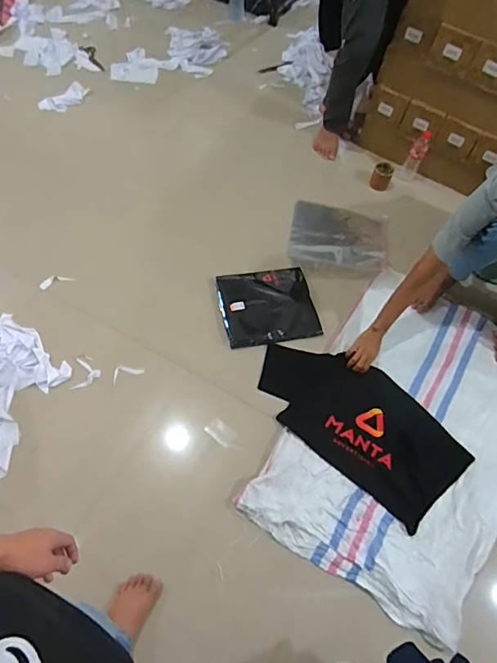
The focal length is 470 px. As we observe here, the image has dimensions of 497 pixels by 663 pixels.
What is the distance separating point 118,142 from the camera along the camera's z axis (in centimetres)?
202.6

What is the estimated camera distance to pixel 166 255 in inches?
69.16

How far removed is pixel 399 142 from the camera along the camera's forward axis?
2005mm

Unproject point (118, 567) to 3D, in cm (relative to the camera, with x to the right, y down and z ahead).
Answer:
(-34.6, 62.9, 125.8)

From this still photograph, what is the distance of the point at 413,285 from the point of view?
1474 millimetres

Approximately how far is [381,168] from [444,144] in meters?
0.254

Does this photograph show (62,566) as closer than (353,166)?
Yes

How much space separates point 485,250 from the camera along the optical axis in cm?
140.0

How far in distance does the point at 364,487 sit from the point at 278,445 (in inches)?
11.02

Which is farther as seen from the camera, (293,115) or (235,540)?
(293,115)

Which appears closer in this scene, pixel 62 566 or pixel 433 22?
pixel 62 566

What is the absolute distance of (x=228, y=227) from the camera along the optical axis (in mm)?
1805

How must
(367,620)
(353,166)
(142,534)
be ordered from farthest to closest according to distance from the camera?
1. (353,166)
2. (142,534)
3. (367,620)

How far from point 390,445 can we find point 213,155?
4.360 ft

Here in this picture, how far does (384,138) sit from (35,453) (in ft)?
6.064

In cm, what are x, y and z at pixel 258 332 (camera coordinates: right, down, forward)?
(3.5, 0.4, 161.3)

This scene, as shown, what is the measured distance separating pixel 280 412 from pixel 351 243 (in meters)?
0.834

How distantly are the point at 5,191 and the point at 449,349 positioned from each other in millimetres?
1825

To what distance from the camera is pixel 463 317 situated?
1.724 meters

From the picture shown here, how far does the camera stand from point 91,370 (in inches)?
59.28

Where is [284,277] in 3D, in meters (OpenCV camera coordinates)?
(0.130, -0.196, 1.730)

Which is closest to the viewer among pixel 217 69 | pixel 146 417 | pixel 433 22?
pixel 146 417

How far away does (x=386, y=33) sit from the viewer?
5.501ft
